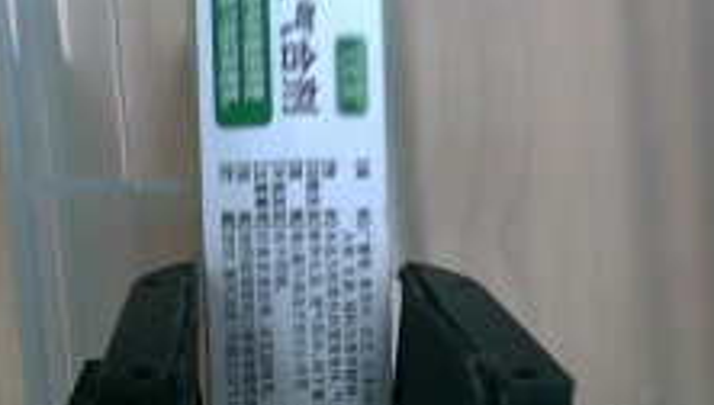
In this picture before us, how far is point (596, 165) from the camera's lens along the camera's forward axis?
21.6 cm

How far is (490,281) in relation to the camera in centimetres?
20.7

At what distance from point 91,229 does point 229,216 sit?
0.117m

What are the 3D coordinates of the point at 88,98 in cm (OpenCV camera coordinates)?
(-7.4, -2.9, 18.7)

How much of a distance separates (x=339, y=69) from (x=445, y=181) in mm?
123

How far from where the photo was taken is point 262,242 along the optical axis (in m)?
0.083

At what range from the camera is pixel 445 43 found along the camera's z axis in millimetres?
209

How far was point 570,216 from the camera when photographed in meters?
0.213

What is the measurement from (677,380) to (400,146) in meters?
0.107

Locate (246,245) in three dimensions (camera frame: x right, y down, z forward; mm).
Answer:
(-13, 5, 83)

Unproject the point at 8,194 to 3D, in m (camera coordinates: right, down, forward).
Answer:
(-0.096, -0.003, 0.181)

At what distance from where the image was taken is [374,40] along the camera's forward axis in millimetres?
88

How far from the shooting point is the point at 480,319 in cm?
8.6

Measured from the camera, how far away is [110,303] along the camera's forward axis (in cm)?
18.5

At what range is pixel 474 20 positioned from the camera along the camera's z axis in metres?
0.211

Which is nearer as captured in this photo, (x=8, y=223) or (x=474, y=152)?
(x=8, y=223)

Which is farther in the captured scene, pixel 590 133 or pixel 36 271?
pixel 590 133

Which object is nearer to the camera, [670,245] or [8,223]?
[8,223]

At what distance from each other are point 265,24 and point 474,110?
131 millimetres

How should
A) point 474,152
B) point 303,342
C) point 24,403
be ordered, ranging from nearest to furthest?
point 303,342 → point 24,403 → point 474,152

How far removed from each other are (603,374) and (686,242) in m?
0.045

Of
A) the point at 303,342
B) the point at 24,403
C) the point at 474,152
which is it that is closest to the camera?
the point at 303,342

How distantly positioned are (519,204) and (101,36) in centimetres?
12.6
